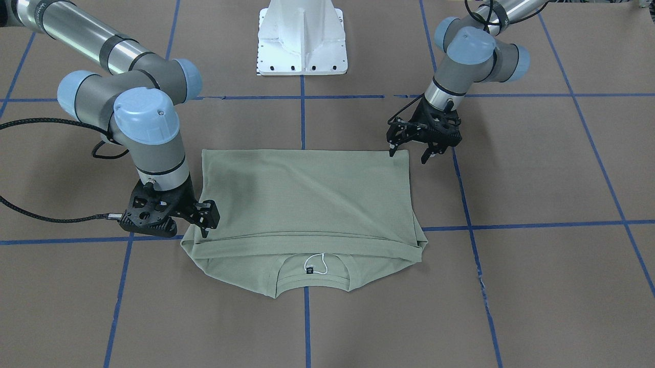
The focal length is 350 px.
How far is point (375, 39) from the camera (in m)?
1.112
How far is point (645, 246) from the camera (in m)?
0.856
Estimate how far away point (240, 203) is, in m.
0.845
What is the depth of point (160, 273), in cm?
78.0
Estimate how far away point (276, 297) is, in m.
0.769
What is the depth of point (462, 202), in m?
0.886
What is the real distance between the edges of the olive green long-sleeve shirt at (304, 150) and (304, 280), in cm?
32.7
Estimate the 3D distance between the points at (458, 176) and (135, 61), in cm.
76.3
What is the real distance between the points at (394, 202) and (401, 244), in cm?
10.5
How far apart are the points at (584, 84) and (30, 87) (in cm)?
159.2
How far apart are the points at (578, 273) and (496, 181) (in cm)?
27.7
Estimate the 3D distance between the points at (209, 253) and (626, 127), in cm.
118.7
